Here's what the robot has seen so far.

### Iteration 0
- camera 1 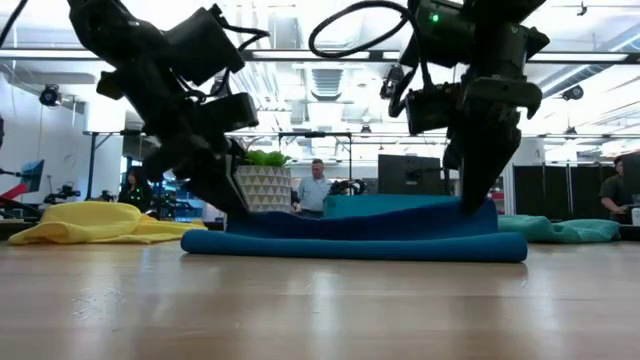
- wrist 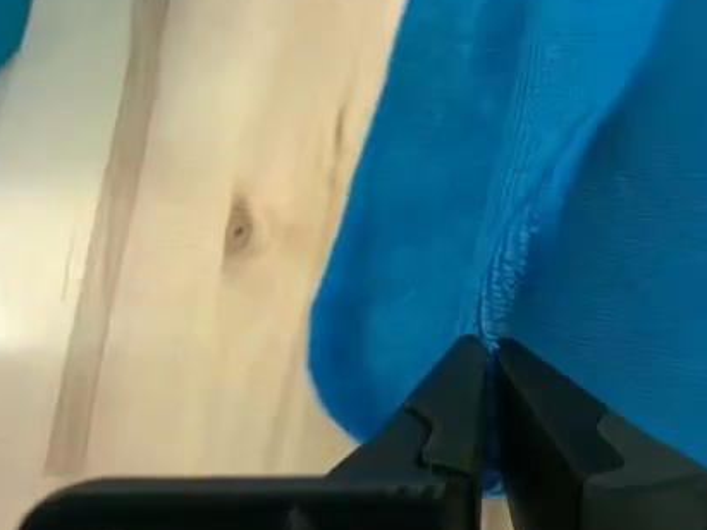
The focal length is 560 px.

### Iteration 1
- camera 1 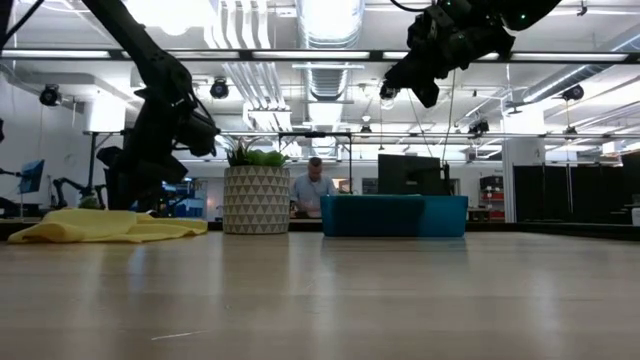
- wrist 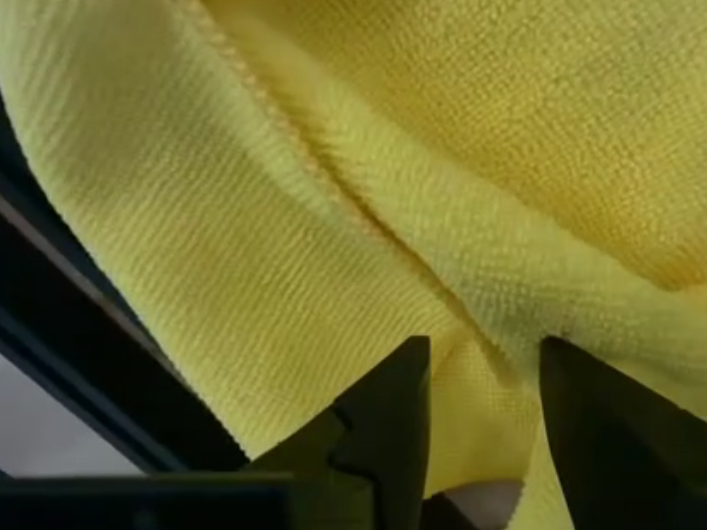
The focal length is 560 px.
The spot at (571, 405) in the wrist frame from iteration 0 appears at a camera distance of 7.2 cm.
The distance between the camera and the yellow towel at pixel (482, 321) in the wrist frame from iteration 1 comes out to 10.6 cm.
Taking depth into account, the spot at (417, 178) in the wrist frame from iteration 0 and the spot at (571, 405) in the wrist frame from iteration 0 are 8.8 cm apart.
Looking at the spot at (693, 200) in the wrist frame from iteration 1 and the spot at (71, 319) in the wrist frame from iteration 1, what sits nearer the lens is the spot at (693, 200) in the wrist frame from iteration 1.
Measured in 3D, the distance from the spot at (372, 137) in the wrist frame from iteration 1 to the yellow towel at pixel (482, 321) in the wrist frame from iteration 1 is 4.1 cm.
